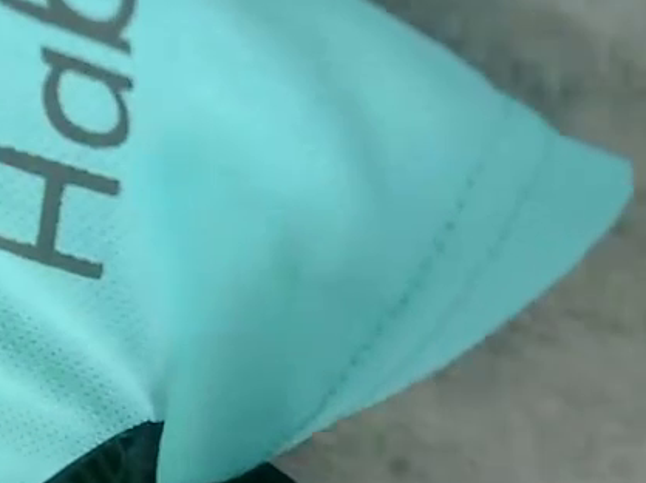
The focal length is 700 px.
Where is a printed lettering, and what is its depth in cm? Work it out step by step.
Pixel: (73, 127)
Edge pixels: (44, 89), (129, 117)
Size in the image = sqrt((129 - 44)^2 + (117 - 89)^2) = 89 px
Actual size ≈ 1.4 cm
Depth = focal length * actual size / size in the image = 700 * 1.4 / 89 = 11.0 cm
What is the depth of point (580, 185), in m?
0.103
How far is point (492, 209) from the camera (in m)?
0.106
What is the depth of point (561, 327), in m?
0.120
